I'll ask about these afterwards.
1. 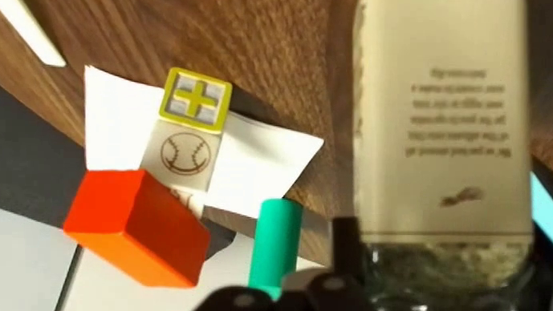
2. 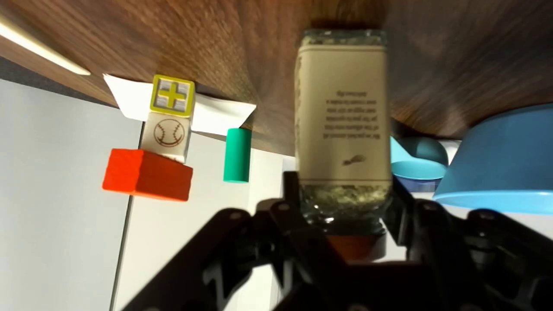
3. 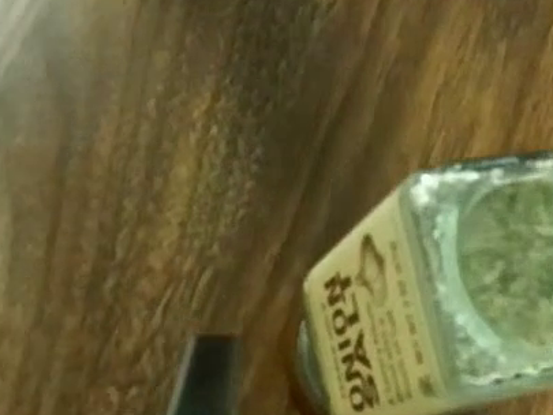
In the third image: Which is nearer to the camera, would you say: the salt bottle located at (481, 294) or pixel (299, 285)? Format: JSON {"answer": "salt bottle located at (481, 294)"}
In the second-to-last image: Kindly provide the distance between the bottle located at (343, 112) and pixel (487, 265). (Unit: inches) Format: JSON {"answer_in": 3.2}
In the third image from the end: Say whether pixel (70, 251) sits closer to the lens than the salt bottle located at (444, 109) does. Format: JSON {"answer": false}
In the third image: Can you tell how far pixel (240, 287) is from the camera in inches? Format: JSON {"answer_in": 10.6}
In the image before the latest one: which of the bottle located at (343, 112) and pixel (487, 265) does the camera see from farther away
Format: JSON {"answer": "bottle located at (343, 112)"}
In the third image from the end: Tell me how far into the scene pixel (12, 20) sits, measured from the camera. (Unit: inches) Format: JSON {"answer_in": 10.3}
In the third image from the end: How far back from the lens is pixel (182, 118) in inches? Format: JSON {"answer_in": 10.5}
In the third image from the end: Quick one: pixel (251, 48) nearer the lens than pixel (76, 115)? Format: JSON {"answer": true}
